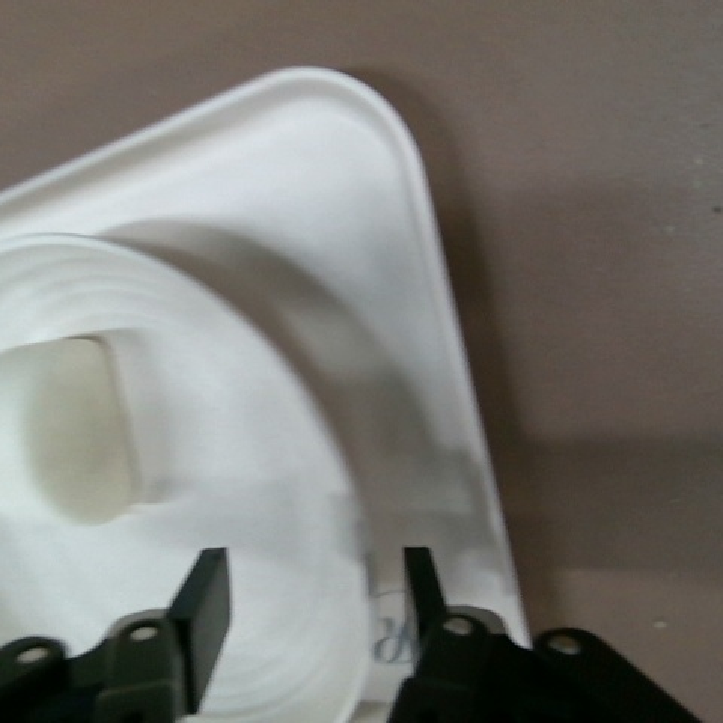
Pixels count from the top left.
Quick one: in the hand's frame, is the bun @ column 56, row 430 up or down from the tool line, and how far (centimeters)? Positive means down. -3.6
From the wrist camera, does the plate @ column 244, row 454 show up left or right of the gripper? left
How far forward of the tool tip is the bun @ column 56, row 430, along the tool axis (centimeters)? 2.4
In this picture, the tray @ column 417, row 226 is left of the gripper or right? right
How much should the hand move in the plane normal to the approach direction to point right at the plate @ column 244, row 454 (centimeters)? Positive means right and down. (-2.6, -2.4)
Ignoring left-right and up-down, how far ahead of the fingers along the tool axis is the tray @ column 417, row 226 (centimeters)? 0.9
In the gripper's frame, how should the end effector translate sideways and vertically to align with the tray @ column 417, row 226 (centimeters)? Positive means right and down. (2.9, -9.7)
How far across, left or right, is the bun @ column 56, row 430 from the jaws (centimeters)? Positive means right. -8.3
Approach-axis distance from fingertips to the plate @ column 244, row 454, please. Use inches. 1.6
